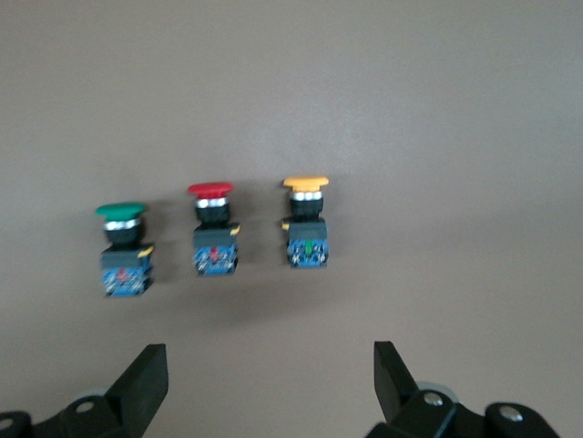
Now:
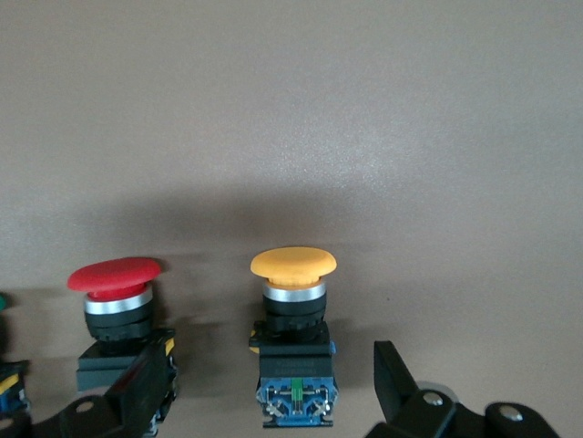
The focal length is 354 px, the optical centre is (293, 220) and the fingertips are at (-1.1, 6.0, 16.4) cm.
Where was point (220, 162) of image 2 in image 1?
[264, 128]
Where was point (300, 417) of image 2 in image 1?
[309, 262]
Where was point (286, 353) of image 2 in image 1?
[303, 227]
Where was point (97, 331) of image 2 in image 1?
[203, 216]
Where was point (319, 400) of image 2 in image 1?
[319, 253]
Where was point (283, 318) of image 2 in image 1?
[301, 208]
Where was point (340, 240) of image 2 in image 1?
[330, 171]
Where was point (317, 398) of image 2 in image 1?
[319, 251]
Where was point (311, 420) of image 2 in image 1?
[316, 264]
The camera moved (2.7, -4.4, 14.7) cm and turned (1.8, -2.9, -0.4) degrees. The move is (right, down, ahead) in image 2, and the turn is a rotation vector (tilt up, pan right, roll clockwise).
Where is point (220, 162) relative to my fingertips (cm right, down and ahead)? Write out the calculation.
Same point in image 1: (264, 128)
Lens distortion: small
With the camera's turn undone = (264, 128) rotated by (-1.8, 2.9, 0.4) degrees = (283, 140)
Parallax in x = 283 - 220 = 63 px
Pixels from centre = 283 - 293 = -10 px
Depth = (focal length * move right - pixels from centre * move ahead) / parallax = (354 * 2.7 - (-10) * 14.7) / 63 = (955.8 - (-147)) / 63 = 1102.8 / 63 = 17.5 cm
Right of the camera = (x - centre x) * depth / focal length = (220 - 293) * 17.5 / 354 = -3.6 cm
Down from the camera = (y - centre y) * depth / focal length = (162 - 220) * 17.5 / 354 = -2.9 cm
Offset = (right, down, depth) - fingertips = (-3.6, -2.9, 17.5) - (-1.1, 6.0, 16.4) = (-2.5, -8.9, 1.1) cm
Is that point where the fingertips would close? no
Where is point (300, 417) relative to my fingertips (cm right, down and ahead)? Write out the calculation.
Same point in image 1: (309, 262)
Lens distortion: small
With the camera's turn undone = (309, 262) rotated by (-1.8, 2.9, 0.4) degrees = (327, 274)
Parallax in y = 274 - 417 = -143 px
Pixels from centre = 274 - 220 = 54 px
Depth = (focal length * move down - pixels from centre * move ahead) / parallax = (354 * (-4.4) - 54 * 14.7) / (-143) = (-1557.6 - 793.8) / (-143) = -2351.4 / (-143) = 16.4 cm
Right of the camera = (x - centre x) * depth / focal length = (300 - 293) * 16.4 / 354 = 0.3 cm
Down from the camera = (y - centre y) * depth / focal length = (417 - 220) * 16.4 / 354 = 9.1 cm
Offset = (right, down, depth) - fingertips = (0.3, 9.1, 16.4) - (-1.1, 6.0, 16.4) = (1.4, 3.1, 0.0) cm
Is that point where the fingertips would close? no
